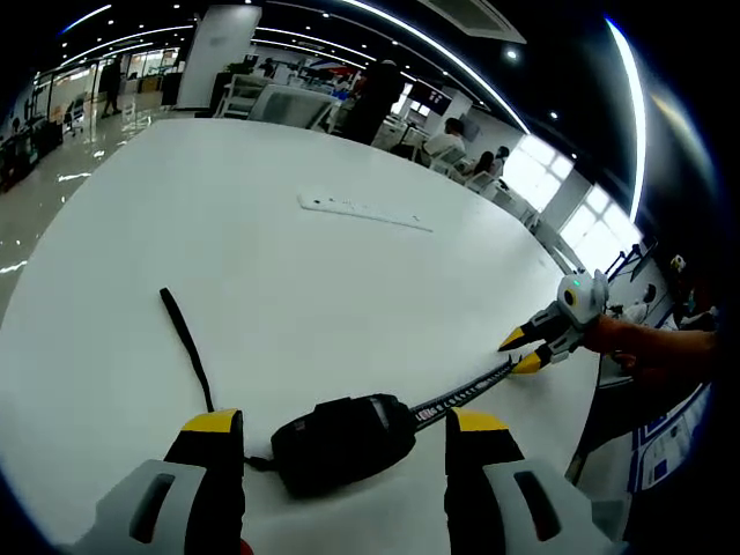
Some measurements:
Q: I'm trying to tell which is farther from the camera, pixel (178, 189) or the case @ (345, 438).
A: pixel (178, 189)
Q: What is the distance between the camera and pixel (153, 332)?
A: 16.4cm
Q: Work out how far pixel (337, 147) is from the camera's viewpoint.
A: 68.8cm
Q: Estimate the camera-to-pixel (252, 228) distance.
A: 29.9cm
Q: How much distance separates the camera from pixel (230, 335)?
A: 19.9cm
